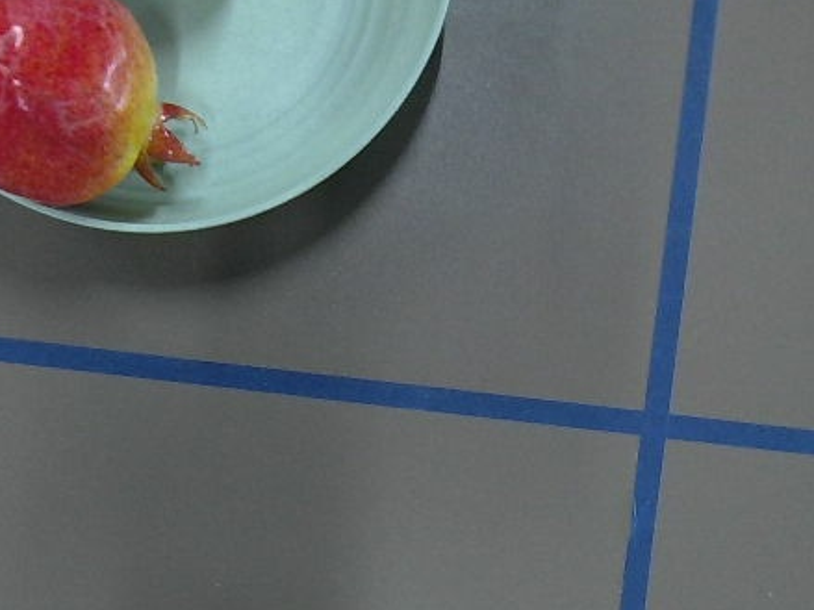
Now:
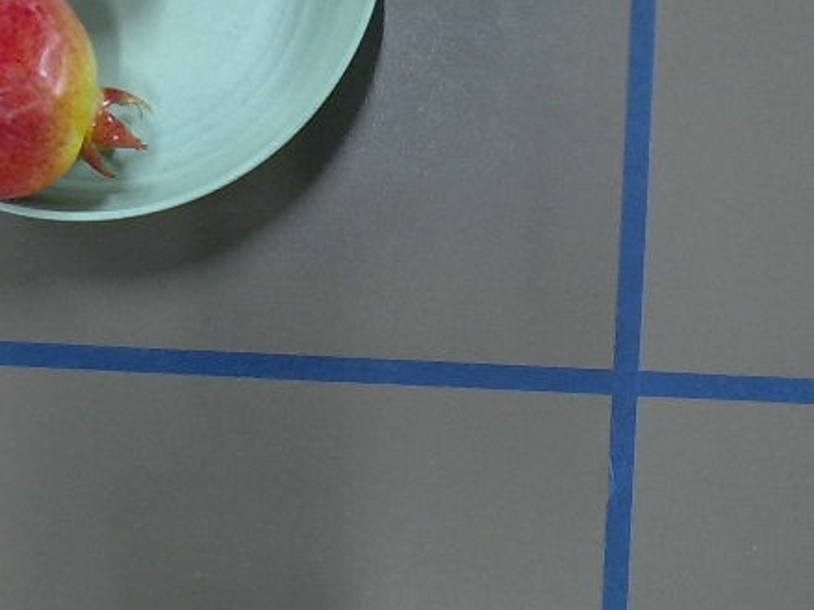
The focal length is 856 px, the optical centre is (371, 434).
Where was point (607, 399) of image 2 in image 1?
[635, 439]
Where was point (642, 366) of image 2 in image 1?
[672, 409]
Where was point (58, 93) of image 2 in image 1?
[120, 108]
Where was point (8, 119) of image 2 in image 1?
[69, 131]
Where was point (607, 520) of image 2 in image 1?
[627, 560]
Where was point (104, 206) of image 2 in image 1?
[152, 218]
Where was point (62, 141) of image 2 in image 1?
[119, 155]
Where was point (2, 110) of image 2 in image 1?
[65, 122]
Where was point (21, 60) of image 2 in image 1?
[88, 74]
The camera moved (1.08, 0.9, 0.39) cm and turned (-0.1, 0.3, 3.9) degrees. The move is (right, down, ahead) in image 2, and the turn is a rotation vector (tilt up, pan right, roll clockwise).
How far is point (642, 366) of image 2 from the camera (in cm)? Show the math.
Same point in image 1: (672, 409)
Lens distortion: small
Without the rotation = (672, 409) rotated by (0.1, -0.3, -3.9) degrees = (665, 387)
Parallax in x = 665 - 642 = 23 px
Pixels from centre = 665 - 371 = 294 px
Depth = (focal length * move right - pixels from centre * move ahead) / parallax = (856 * 1.08 - 294 * 0.39) / 23 = (924.48 - 114.66) / 23 = 809.82 / 23 = 35.2 cm
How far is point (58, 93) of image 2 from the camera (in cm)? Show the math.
Same point in image 1: (120, 108)
Lens distortion: small
Without the rotation = (120, 108) rotated by (0.1, -0.3, -3.9) degrees = (93, 124)
Parallax in x = 93 - 58 = 35 px
Pixels from centre = 93 - 371 = -278 px
Depth = (focal length * move right - pixels from centre * move ahead) / parallax = (856 * 1.08 - (-278) * 0.39) / 35 = (924.48 - (-108.42)) / 35 = 1032.9 / 35 = 29.5 cm
